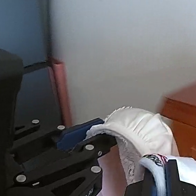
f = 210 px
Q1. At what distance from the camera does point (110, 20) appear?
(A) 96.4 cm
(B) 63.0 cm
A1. A

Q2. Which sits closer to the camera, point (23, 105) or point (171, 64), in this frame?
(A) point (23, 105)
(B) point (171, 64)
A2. B

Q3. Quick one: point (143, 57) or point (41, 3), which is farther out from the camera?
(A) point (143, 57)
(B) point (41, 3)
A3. B

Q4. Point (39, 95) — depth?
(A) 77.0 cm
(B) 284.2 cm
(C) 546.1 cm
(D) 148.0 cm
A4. D

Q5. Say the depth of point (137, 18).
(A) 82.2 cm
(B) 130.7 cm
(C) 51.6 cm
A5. A

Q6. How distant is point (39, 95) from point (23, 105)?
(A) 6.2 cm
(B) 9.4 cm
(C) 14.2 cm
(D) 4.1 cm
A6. C

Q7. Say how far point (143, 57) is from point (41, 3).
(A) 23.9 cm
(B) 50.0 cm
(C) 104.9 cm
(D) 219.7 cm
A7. C

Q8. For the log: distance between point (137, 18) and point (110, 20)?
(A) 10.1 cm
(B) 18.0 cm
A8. B

